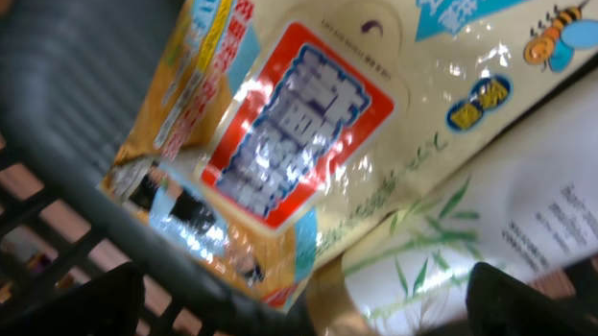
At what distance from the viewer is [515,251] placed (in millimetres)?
116

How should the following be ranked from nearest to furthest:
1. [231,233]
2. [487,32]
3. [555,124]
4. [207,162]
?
[487,32], [555,124], [207,162], [231,233]

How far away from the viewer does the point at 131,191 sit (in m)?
0.17

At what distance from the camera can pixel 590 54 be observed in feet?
0.29

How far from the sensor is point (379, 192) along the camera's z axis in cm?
12.0

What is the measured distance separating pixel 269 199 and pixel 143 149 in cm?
7.0

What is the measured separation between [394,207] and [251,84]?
0.241ft

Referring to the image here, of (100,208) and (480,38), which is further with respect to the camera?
(100,208)

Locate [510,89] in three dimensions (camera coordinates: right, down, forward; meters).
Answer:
(0.064, -0.024, 0.094)

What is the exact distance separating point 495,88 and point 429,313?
9.4cm

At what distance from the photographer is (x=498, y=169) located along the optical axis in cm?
11.7

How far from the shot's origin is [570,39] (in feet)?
0.28

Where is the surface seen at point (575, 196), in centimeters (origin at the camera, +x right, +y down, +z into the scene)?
(9.6, 1.0, 10.7)

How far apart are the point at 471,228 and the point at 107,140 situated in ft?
0.63

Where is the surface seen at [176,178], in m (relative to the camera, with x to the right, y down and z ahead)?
(-0.061, 0.005, 0.155)

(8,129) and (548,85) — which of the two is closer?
(548,85)

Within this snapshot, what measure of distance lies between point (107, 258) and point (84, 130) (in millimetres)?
80

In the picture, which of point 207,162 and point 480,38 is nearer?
point 480,38

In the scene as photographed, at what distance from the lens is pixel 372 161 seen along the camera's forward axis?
11.3cm

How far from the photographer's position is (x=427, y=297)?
12.8cm

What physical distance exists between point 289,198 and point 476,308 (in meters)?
0.08

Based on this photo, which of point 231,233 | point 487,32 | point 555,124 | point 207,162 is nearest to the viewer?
point 487,32

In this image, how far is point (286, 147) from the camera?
0.394ft
